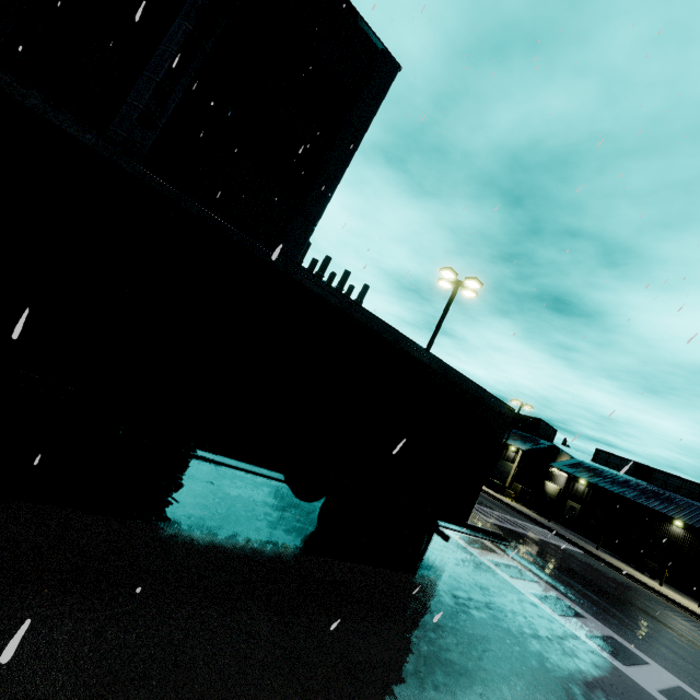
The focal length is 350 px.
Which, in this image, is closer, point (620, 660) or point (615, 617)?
point (620, 660)

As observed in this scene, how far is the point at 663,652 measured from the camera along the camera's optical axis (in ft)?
33.4

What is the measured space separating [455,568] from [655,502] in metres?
39.8

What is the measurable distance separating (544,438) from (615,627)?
123 feet

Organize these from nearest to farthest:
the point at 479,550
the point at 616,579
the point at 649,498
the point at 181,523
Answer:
the point at 181,523, the point at 479,550, the point at 616,579, the point at 649,498

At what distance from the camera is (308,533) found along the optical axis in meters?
6.56

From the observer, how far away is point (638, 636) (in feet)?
34.7

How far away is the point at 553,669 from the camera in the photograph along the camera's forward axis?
599cm

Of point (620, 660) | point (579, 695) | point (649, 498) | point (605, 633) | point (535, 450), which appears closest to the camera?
point (579, 695)

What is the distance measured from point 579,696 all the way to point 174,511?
22.8 feet

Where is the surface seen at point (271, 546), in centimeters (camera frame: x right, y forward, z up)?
(-122, 547, -307)

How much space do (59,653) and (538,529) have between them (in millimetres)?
29151

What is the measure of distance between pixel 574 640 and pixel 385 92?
18056 mm

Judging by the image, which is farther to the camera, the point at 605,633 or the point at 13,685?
the point at 605,633

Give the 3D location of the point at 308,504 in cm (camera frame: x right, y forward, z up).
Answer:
(-94, 799, -353)

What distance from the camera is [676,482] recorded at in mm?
39875

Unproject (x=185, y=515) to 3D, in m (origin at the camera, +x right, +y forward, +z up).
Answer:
(-2.42, 5.14, -2.44)

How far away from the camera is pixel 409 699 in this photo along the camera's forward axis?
379 cm

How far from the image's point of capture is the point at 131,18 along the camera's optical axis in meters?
9.77

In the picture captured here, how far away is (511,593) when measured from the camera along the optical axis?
8.77 m

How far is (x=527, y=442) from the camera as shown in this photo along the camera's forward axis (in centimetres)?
4212

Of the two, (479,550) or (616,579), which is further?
(616,579)

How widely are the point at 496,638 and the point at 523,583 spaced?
5.04m
